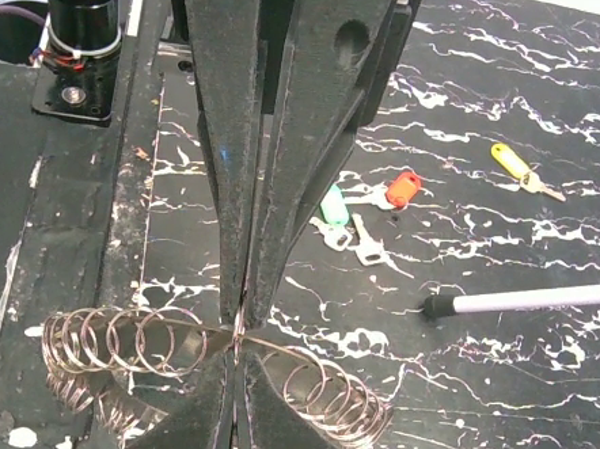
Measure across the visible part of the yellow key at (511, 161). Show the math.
True size: about 4.8 cm
Endpoints: (494, 144), (526, 176)
Size in the image = sqrt((526 - 494)^2 + (176 - 144)^2) = 45 px
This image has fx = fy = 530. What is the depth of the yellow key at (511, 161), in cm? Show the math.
Distance from the camera = focal length * true size / size in the image = 530 * 4.8 / 45 = 56.5 cm
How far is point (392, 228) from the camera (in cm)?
49.1
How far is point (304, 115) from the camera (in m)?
0.127
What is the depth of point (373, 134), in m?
0.542
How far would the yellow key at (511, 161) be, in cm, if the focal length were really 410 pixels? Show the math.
Distance from the camera = focal length * true size / size in the image = 410 * 4.8 / 45 = 43.7 cm
